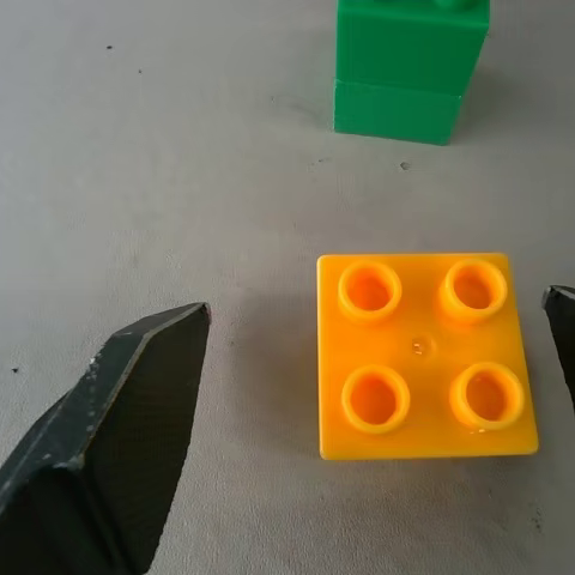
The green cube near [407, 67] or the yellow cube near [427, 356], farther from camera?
The green cube.
